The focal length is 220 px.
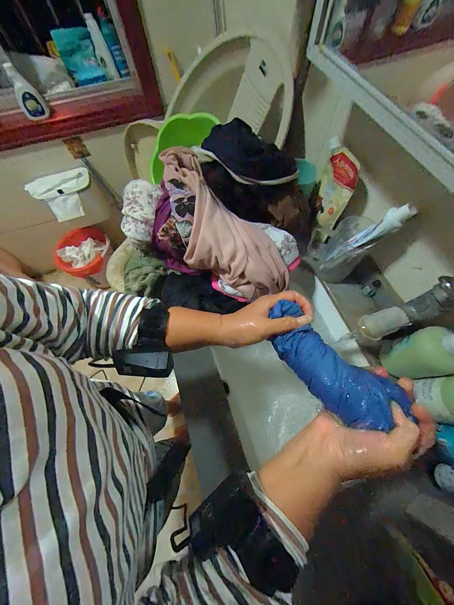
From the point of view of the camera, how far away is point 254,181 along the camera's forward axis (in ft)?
1.290

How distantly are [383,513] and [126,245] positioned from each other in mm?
1264

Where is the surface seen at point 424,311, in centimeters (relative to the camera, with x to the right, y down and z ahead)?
(29.9, 1.4, 32.8)

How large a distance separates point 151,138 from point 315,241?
2.592 feet

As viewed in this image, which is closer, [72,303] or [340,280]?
[72,303]

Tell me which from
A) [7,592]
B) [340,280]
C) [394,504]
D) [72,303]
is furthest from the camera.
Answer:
[340,280]

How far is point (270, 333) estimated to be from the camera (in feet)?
0.915

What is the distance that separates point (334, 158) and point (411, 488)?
58.6 centimetres

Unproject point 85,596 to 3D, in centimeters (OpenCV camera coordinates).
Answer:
(-8.0, 16.6, 12.2)

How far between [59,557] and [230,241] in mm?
371

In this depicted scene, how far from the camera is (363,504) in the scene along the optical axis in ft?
1.174

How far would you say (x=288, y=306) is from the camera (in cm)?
29.0

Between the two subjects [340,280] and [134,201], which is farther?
[340,280]

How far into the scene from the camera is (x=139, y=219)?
392 millimetres

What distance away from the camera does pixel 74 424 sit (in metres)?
0.171

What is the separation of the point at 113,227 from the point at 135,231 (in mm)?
1076

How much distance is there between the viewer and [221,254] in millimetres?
367

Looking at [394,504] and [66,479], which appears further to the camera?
[394,504]

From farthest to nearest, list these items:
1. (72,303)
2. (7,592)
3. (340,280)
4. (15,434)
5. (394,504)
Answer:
1. (340,280)
2. (394,504)
3. (72,303)
4. (15,434)
5. (7,592)

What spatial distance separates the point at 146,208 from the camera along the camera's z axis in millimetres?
392

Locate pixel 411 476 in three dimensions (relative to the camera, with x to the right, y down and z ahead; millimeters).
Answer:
(298, 282, 349)

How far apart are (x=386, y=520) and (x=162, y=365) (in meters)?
0.420

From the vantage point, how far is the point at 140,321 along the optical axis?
0.937 ft
